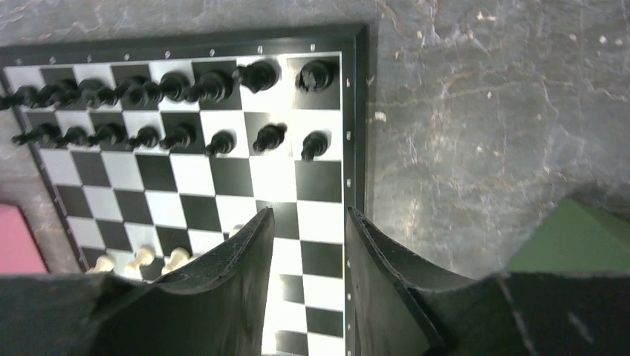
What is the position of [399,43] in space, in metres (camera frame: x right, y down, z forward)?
(0.049, -0.078, 0.184)

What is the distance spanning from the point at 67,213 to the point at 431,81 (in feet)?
1.053

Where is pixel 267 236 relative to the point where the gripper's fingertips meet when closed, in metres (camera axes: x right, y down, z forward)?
(-0.016, 0.005, -0.025)

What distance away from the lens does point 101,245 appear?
293 millimetres

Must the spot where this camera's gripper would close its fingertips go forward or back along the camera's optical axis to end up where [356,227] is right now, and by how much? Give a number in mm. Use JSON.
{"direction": "back", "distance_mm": 32}

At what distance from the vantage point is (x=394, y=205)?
22.5 cm

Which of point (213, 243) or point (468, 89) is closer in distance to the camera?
point (468, 89)

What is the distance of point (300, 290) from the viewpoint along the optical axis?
0.840 feet

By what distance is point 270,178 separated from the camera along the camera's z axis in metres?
0.221

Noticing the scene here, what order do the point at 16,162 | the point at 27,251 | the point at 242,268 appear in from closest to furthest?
1. the point at 242,268
2. the point at 16,162
3. the point at 27,251

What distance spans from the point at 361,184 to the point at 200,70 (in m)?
0.125

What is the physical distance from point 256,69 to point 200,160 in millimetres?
84

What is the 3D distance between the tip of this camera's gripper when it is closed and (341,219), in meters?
0.076

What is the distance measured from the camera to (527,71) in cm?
17.4

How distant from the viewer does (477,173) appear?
0.666ft

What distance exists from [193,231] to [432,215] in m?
0.183

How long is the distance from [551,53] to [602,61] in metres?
0.025

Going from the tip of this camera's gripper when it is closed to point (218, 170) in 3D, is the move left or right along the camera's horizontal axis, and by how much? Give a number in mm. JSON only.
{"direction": "left", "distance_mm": 66}

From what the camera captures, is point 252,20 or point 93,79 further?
point 93,79

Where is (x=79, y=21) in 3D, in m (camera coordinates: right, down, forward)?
(-0.167, -0.112, 0.226)

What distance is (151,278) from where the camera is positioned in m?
0.294

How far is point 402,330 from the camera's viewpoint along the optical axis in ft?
0.190

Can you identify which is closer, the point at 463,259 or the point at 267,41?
the point at 267,41

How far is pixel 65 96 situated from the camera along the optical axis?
0.713ft

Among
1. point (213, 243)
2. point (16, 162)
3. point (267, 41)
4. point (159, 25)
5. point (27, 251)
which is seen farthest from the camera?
point (27, 251)

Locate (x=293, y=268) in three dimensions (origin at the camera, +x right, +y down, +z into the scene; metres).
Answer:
(-0.015, 0.070, 0.249)

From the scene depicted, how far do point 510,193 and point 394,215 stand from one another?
2.93 inches
